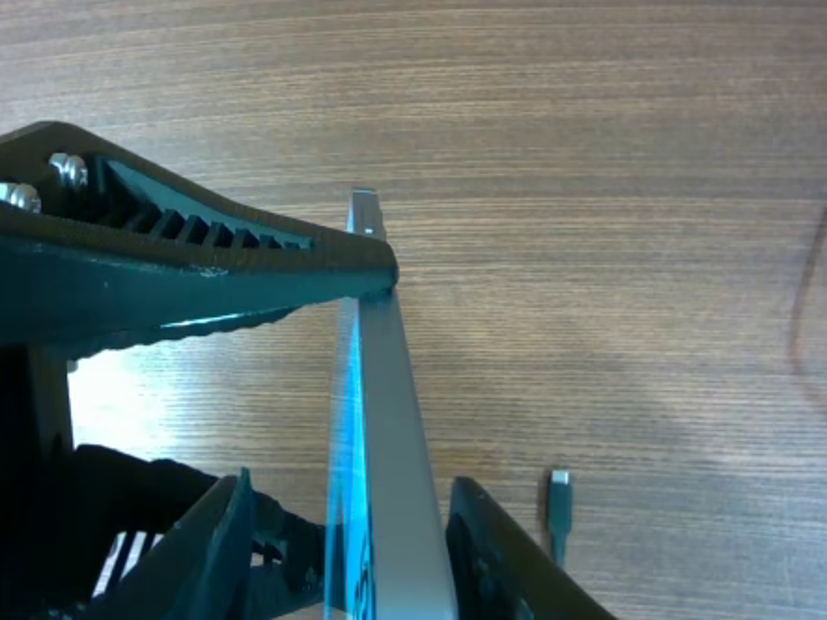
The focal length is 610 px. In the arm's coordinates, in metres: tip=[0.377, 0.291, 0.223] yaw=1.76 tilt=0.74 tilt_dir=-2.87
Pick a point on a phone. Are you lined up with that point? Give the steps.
Phone: at (383, 452)
Going straight down, the gripper lands at: (384, 483)
Gap right in the image ≈ 0.006 m
Gap up in the image ≈ 0.007 m
Image right, in the arm's axes = (cos(yaw), sin(yaw)) = (cos(1.76), sin(1.76)) = (-0.188, 0.982)
Image up, in the arm's axes = (-sin(yaw), cos(yaw)) = (-0.982, -0.188)
Move = gap right × image right + gap up × image up = 0.006 × (-0.188, 0.982) + 0.007 × (-0.982, -0.188) = (-0.008, 0.005) m
New position = tip + move = (0.377, 0.291) + (-0.008, 0.005) = (0.369, 0.296) m
Distance to move = √((-0.008)² + 0.005²) = 0.009 m
Lined up (within 0.02 m)? 0.009 < 0.02, so yes
